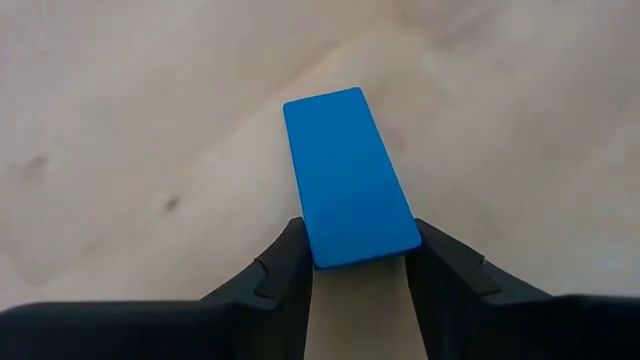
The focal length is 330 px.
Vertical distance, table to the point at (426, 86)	0.0 cm.
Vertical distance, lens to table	11.4 cm.
